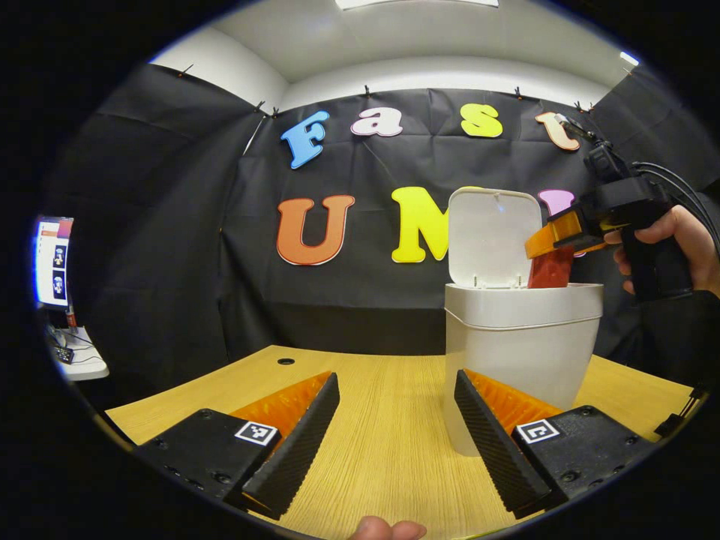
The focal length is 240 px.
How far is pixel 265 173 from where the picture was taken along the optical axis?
0.887 m

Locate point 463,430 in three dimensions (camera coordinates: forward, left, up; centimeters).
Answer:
(22.6, -12.6, -24.4)

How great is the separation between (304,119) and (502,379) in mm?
1248

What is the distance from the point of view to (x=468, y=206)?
1.186ft

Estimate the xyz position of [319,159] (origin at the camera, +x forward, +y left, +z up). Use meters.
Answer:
(0.860, 0.177, 0.498)

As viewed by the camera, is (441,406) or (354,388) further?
(354,388)

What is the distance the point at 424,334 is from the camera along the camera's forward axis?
2.302 feet

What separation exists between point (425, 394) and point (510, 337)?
32.7 cm

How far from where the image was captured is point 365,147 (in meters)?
0.822

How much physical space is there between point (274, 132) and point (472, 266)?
3.645ft

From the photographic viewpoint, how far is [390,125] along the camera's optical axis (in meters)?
0.809

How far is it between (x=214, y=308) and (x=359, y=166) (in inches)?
32.25

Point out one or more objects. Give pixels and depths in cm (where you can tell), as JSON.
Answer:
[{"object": "wooden table", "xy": [381, 450], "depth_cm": 25.6}, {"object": "white desktop bin", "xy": [520, 345], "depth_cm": 18.9}, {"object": "red pop can", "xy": [552, 268]}, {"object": "lit monitor", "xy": [52, 261]}]

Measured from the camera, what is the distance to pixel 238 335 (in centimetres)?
85.8

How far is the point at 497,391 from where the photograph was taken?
10.3 centimetres

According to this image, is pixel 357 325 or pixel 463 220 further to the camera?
pixel 357 325

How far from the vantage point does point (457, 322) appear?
10.09 inches

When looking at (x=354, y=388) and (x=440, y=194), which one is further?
(x=440, y=194)
